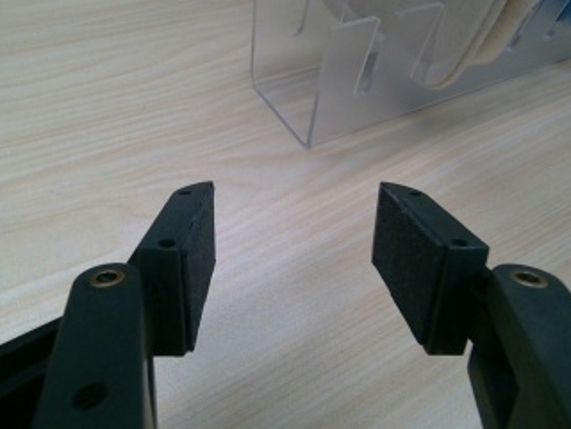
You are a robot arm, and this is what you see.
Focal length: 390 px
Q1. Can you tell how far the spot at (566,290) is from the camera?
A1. 7.0 centimeters

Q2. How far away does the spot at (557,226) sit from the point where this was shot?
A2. 19.9 centimeters

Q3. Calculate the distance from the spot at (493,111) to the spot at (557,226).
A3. 9.0 centimeters

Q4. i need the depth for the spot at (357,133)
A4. 22.5 centimeters

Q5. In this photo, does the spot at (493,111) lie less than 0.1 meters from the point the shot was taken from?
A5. No

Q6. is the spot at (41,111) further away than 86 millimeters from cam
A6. Yes

